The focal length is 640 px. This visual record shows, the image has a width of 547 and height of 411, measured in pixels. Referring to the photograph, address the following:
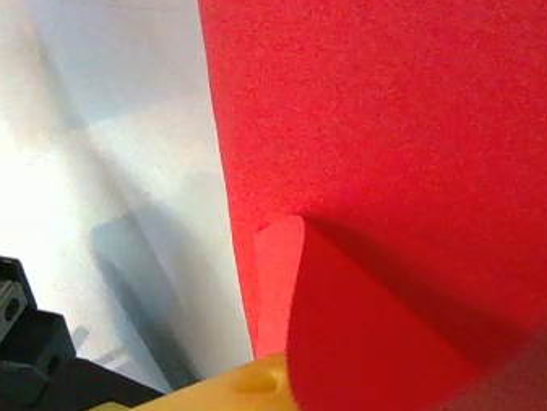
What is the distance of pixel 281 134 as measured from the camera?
0.086 m

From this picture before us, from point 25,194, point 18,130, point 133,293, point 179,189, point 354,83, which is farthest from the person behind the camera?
point 25,194

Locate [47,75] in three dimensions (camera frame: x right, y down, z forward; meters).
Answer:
(-0.064, -0.037, 0.182)

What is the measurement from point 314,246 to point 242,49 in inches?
1.11

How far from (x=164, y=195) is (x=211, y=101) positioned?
4.1 centimetres

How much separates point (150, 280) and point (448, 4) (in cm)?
13.2

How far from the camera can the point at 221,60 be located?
9.1 cm

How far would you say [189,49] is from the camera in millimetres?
103

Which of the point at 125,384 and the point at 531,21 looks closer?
the point at 531,21

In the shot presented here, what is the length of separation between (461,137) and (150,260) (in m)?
0.118

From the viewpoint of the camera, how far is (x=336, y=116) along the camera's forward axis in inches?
2.95

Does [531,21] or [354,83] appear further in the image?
[354,83]

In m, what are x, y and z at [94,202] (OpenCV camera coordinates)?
(-0.052, -0.001, 0.189)

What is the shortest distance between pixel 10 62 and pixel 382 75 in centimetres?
18.4

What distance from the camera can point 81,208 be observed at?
0.206 m

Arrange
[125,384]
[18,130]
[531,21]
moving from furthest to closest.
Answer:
[18,130] > [125,384] > [531,21]

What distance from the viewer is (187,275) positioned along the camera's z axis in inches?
5.72

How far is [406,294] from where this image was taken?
77 millimetres

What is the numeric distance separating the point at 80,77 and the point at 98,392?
75 mm

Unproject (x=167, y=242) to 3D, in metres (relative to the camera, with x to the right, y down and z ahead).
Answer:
(-0.024, 0.008, 0.148)

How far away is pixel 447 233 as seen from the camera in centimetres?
6.8

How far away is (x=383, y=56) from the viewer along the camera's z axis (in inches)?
2.53

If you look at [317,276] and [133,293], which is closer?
[317,276]
